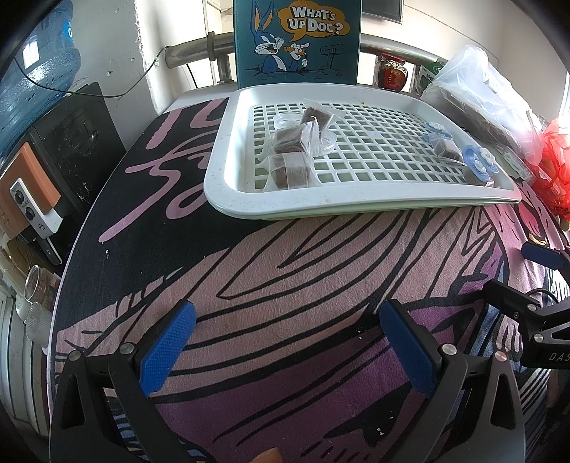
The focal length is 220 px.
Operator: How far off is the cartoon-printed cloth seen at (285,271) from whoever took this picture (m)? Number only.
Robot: 0.127
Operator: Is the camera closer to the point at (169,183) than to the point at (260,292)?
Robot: No.
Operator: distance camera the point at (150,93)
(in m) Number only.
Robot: 0.300
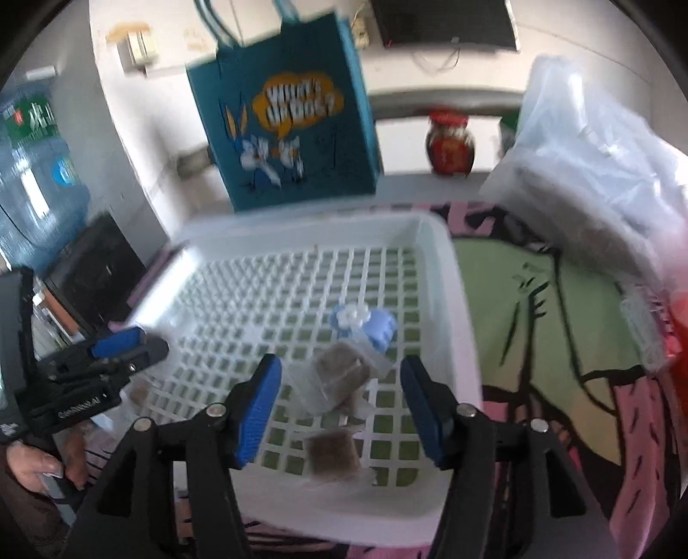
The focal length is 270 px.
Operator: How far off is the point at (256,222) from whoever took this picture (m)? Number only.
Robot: 0.389
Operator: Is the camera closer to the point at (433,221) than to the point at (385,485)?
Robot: No.
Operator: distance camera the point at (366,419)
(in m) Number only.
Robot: 0.137
